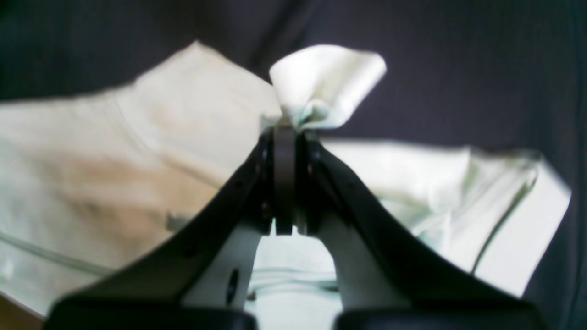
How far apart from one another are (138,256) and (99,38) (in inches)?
6.59

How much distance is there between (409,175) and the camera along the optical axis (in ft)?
0.555

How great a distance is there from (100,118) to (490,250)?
0.966 ft

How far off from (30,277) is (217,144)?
23.3 cm

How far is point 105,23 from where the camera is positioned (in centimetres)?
16.3

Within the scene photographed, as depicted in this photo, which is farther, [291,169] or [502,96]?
[502,96]

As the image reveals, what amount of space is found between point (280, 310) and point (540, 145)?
0.728 ft

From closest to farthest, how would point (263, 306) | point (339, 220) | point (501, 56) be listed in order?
1. point (339, 220)
2. point (501, 56)
3. point (263, 306)

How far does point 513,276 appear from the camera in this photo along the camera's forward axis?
18.4 cm

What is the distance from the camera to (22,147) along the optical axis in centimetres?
18.7

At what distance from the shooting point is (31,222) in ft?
0.686

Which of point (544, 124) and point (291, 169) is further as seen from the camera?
point (544, 124)

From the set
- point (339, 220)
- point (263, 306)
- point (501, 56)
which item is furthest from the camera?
point (263, 306)

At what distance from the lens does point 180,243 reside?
6.1 cm

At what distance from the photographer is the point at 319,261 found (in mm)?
193

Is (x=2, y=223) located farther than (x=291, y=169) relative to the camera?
Yes

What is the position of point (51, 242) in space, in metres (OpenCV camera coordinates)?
(-0.210, 0.067, 0.215)

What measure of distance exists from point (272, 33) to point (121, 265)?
0.223 m

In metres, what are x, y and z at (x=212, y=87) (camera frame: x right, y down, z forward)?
(-0.055, -0.052, 0.168)

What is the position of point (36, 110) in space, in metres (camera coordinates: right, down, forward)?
(-0.188, -0.040, 0.180)

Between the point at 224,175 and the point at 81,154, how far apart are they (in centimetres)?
10.9

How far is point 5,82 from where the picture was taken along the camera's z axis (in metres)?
0.180

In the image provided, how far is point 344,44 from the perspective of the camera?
155 mm
